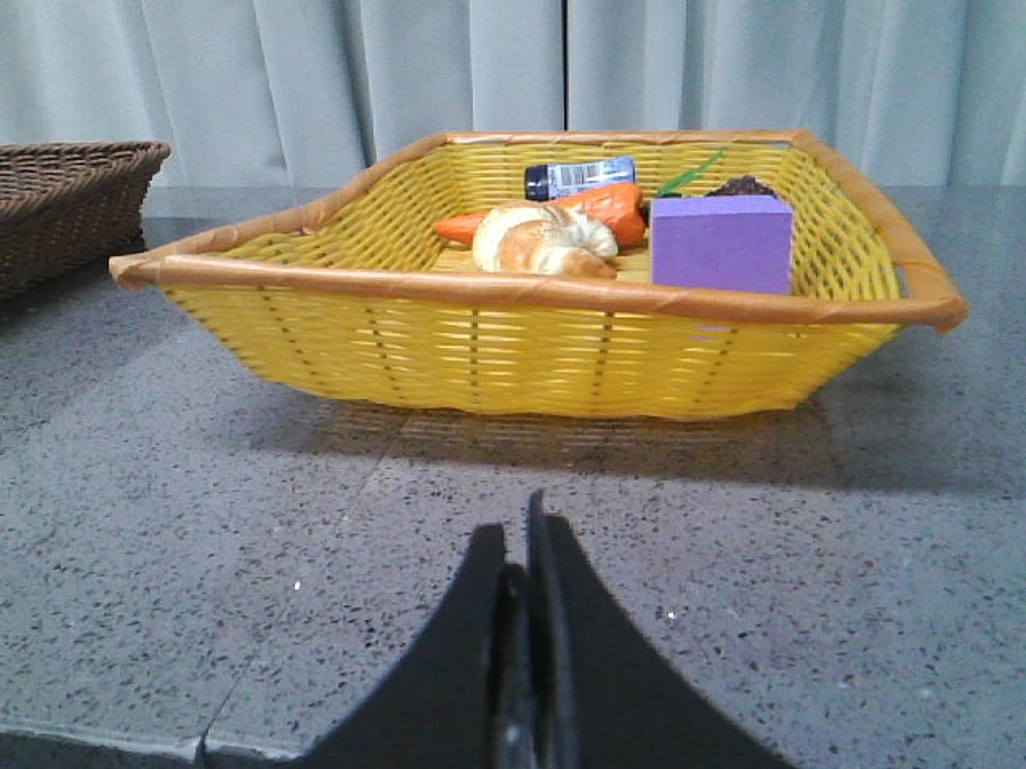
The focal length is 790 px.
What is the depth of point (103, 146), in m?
0.64
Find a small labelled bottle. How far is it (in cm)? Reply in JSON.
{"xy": [553, 180], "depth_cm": 55.2}
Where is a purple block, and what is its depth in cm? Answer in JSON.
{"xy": [725, 241], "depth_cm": 34.6}
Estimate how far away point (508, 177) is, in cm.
59.7
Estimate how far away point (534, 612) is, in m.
0.09
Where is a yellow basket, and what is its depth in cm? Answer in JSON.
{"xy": [337, 295], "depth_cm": 27.2}
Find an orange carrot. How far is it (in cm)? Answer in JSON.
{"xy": [614, 204], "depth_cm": 51.0}
